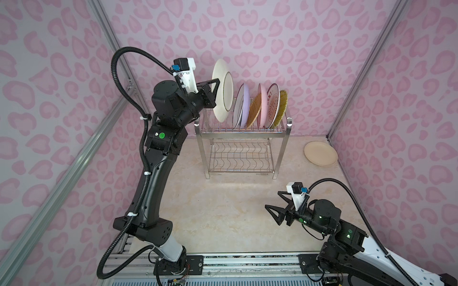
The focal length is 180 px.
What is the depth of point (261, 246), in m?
0.80
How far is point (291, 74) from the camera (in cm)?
93.6
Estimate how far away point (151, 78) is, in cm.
94.3
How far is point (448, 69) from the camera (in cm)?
57.9
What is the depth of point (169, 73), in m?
0.46
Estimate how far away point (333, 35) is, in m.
0.81
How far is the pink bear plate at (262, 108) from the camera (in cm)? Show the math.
Real span ≈ 16.8 cm
Edges: (261, 129), (264, 87)
Apparent span = √((264 - 261)² + (129 - 87)²) = 42 px
Distance = focal length · real span / apparent span = 180 · 16.8 / 42 = 72.0 cm
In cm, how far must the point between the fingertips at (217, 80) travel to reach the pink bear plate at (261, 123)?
26.5
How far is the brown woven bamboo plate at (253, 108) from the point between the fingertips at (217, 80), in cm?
33.1
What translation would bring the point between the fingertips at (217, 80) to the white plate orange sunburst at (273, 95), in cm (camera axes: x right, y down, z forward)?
22.9, -3.1, 25.6
